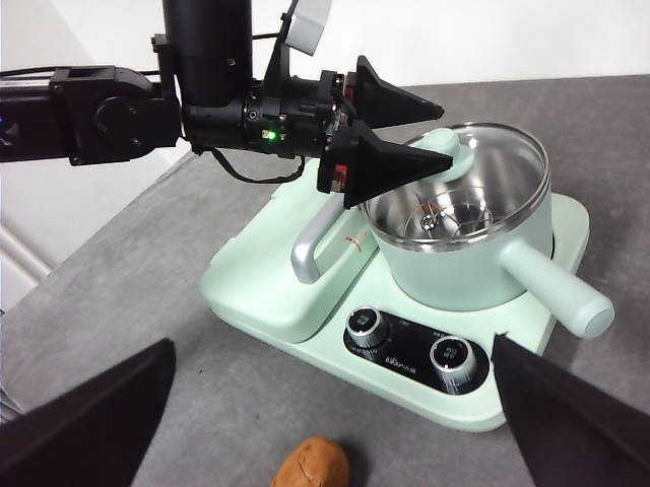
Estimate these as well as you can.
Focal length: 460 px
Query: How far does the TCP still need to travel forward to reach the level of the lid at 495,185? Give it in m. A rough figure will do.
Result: 0.29 m
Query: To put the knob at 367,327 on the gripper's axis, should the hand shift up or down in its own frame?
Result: down
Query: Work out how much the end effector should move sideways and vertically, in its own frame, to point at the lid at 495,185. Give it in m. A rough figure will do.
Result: right 0.14 m; down 0.03 m
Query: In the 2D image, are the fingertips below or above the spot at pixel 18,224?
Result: below
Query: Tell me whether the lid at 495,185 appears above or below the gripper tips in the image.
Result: above
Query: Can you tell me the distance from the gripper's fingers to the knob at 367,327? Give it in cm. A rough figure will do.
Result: 29 cm
